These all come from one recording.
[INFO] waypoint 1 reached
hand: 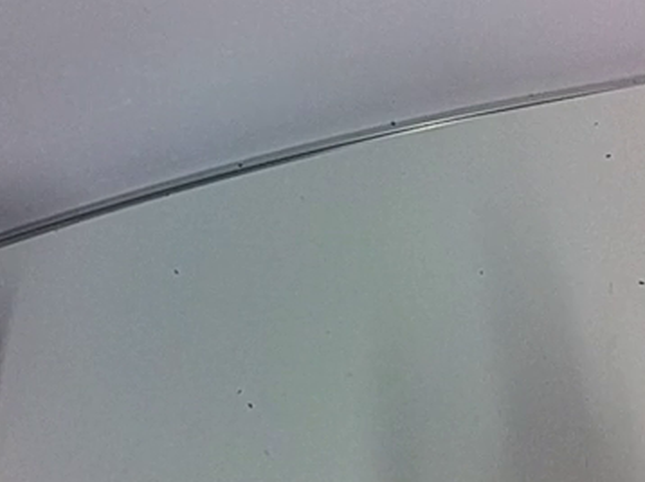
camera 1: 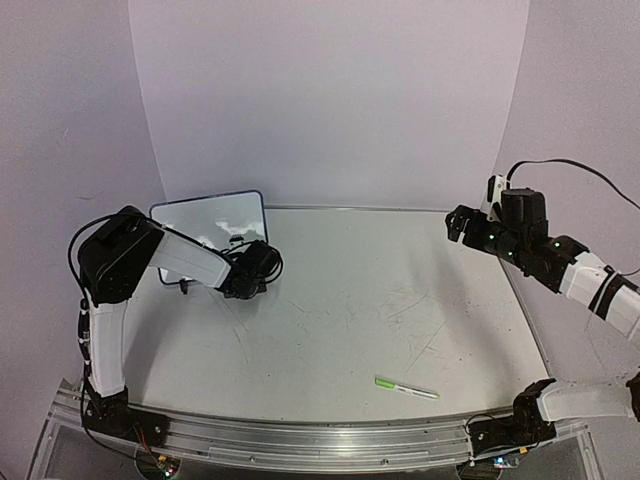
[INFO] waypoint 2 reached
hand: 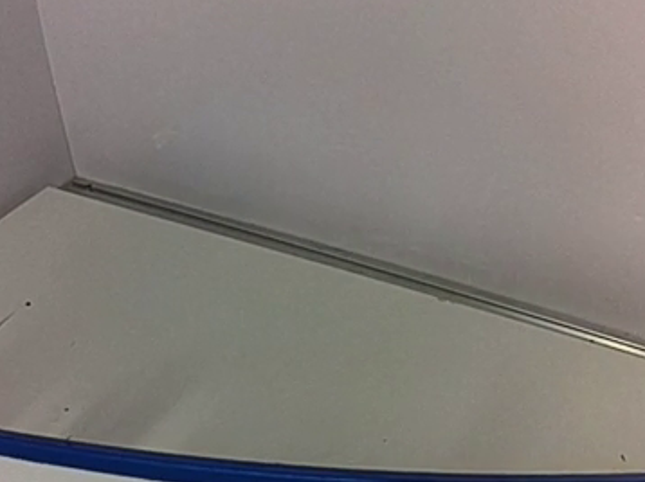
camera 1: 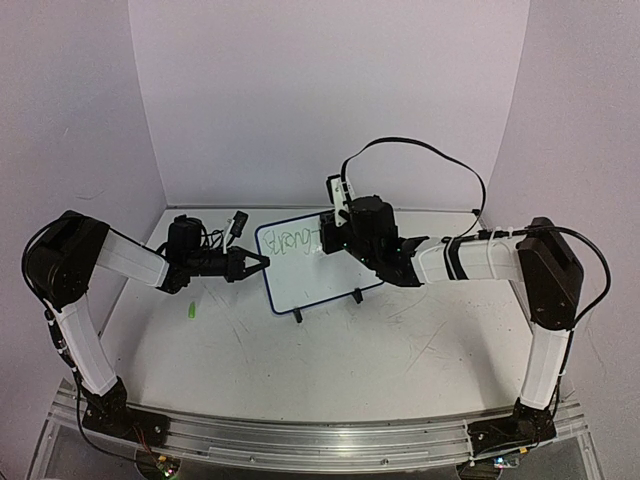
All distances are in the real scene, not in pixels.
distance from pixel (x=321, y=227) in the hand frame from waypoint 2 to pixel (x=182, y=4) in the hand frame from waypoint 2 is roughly 24 cm
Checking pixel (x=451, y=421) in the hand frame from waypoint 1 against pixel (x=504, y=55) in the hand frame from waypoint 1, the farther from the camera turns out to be pixel (x=504, y=55) in the hand frame from waypoint 1.
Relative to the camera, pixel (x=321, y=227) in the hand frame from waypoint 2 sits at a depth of 57 cm.
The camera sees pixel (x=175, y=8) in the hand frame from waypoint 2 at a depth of 52 cm.
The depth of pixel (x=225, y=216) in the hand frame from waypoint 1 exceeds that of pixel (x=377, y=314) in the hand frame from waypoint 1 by 12 cm.
